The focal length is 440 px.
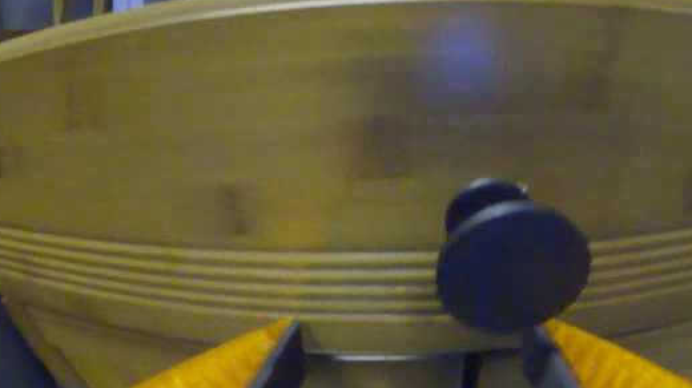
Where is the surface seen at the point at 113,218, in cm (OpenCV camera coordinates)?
(-9.0, 1.2, 15.1)

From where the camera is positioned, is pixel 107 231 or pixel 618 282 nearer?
pixel 618 282

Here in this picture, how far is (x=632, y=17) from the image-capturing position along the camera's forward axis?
0.10m

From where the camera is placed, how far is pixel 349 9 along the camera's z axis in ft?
0.36

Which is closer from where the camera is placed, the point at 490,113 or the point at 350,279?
the point at 490,113

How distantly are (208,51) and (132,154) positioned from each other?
0.164ft

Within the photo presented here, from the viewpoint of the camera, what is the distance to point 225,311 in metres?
0.15

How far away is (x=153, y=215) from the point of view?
0.15 metres

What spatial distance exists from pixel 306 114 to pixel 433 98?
37 mm

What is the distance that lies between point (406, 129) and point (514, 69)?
0.04 meters

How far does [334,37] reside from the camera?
0.11 m

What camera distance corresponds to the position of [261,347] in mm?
133

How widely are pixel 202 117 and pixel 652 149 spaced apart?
0.467 feet

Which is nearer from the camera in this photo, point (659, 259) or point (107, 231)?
point (659, 259)

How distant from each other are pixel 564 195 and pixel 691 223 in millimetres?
57

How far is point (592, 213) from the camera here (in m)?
0.12

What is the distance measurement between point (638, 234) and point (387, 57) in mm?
108

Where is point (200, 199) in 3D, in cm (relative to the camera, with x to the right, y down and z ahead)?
(-4.9, 0.3, 14.1)

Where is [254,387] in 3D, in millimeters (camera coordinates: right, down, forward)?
(-27, 60, 106)

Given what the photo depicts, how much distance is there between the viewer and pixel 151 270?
0.16 metres

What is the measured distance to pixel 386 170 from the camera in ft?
0.42
